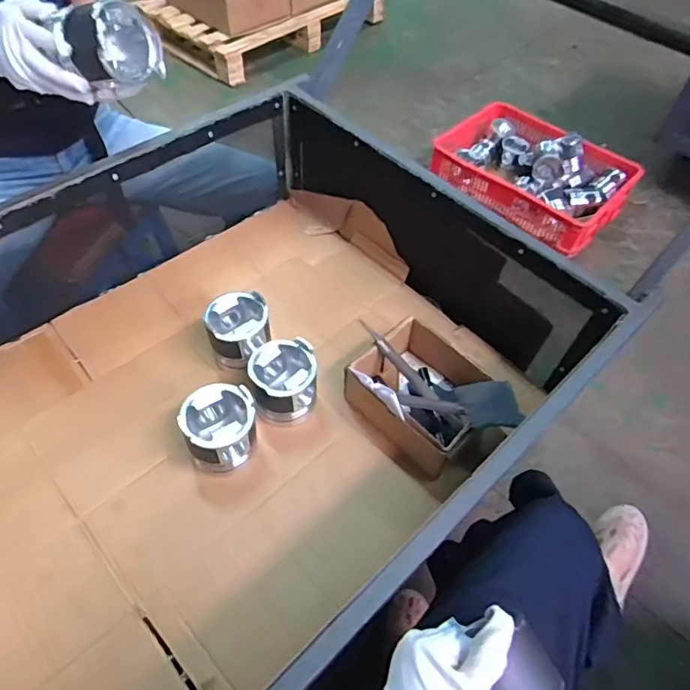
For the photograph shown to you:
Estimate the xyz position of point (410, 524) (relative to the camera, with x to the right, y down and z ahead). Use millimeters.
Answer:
(92, 253, 730)

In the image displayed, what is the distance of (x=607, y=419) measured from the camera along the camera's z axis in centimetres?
125.5

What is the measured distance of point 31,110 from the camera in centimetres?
86.6

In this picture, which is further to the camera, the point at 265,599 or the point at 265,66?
the point at 265,66

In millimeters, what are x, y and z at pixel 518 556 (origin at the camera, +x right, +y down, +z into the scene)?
(177, 216, 530)

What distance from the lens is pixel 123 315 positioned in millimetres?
946

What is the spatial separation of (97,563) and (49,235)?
2.165ft

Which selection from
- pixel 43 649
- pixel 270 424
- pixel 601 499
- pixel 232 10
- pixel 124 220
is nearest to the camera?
pixel 43 649

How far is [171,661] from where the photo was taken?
620 mm

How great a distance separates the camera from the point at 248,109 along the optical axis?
955 millimetres

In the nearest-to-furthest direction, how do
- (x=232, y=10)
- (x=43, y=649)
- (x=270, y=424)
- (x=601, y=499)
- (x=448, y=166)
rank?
(x=43, y=649) → (x=270, y=424) → (x=601, y=499) → (x=448, y=166) → (x=232, y=10)

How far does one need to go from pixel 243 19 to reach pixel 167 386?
209.3cm

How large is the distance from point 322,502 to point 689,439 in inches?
45.70

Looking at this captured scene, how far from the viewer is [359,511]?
74.2 centimetres

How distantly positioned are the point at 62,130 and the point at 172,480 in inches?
25.78

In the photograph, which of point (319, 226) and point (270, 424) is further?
point (319, 226)

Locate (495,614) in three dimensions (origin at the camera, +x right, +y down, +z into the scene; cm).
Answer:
(11.2, 20.2, 38.8)

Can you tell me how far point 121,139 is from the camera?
3.324 ft

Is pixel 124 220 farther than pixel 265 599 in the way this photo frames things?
Yes

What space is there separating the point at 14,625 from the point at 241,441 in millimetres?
341

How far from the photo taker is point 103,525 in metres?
0.702

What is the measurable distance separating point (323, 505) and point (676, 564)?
88.1cm

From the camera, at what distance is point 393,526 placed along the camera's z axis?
2.397 ft
